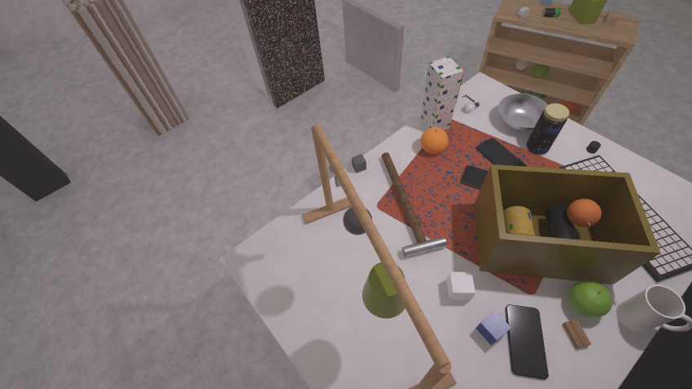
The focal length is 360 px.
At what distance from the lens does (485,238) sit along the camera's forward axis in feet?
2.821

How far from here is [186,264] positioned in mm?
1838

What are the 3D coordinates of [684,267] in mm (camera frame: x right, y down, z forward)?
(789, 170, 853)

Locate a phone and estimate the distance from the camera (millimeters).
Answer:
(498,154), 1086 millimeters

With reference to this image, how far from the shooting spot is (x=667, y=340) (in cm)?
95.9

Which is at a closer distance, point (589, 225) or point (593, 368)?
point (593, 368)

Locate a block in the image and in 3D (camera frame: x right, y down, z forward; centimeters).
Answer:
(359, 163), at (3.9, -9.3, 106.0)

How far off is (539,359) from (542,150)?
1.929 ft

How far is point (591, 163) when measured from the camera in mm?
1037

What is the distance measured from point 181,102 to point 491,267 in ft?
8.061

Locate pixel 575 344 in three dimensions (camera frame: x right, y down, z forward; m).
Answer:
(0.491, 0.321, 0.778)

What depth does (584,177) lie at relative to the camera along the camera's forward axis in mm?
836

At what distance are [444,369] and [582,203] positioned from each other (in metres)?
0.592

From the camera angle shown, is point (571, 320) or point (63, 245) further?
point (63, 245)

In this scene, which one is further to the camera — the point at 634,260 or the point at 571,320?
the point at 571,320

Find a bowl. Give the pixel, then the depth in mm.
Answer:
[521,111], 1183 mm

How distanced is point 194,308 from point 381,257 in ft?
4.752

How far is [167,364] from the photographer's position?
61.69 inches

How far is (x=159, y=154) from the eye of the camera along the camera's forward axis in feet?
7.543

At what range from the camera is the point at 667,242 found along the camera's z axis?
34.89 inches

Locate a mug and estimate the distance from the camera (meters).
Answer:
(646, 316), 0.740 meters
